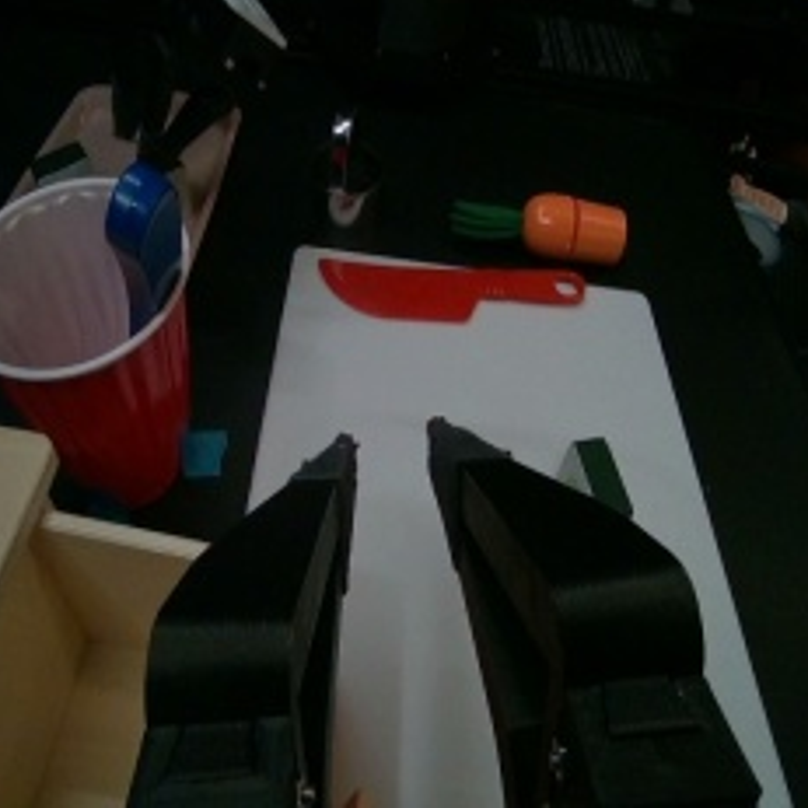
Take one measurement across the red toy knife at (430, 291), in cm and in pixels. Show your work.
Actual size ≈ 17.7 cm
Edge pixels: (329, 287), (580, 299)
Size in the image = √((580 - 329)² + (299 - 287)²) = 251 px
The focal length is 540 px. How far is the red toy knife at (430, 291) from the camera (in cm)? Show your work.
Depth = focal length · actual size / size in the image = 540 · 17.7 / 251 = 38.1 cm
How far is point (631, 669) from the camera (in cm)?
7.1
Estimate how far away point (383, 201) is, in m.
0.41
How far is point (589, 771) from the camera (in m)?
0.06
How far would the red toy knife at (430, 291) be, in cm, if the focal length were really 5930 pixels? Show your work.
Depth = focal length · actual size / size in the image = 5930 · 17.7 / 251 = 418.2 cm
